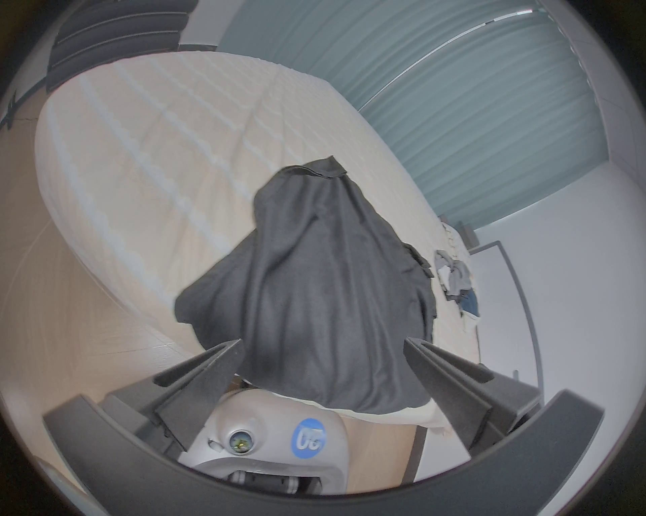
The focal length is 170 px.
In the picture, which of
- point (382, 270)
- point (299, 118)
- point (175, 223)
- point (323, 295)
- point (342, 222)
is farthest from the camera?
point (299, 118)

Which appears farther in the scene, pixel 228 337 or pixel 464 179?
pixel 464 179

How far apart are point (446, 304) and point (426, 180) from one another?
1296mm

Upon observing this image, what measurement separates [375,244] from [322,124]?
38.7cm

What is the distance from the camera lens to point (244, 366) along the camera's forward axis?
5.11 inches

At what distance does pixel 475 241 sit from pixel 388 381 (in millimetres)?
1936

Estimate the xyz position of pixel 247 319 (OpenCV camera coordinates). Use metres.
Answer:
(-0.067, 0.055, 0.143)

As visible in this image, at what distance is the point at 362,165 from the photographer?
0.499 m

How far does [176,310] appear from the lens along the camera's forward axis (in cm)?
11.0

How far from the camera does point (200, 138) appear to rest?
175 mm

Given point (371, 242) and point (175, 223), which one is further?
point (371, 242)

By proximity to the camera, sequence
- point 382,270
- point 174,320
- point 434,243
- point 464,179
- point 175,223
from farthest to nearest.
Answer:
point 464,179 > point 434,243 > point 382,270 > point 175,223 > point 174,320

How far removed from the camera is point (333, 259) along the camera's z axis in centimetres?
24.1

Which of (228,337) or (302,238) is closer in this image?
(228,337)

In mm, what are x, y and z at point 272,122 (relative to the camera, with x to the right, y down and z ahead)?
(-98, -271, 286)

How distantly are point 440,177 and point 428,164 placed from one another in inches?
6.76

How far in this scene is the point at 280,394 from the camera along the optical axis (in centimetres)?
14.3

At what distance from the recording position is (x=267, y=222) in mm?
185

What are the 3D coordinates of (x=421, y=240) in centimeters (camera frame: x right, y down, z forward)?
(38.9, -6.6, 62.2)

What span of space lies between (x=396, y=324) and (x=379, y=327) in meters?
0.062

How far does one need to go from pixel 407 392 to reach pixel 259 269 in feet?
1.019

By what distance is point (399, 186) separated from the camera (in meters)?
0.716

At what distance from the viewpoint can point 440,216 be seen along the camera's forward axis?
162.6 cm
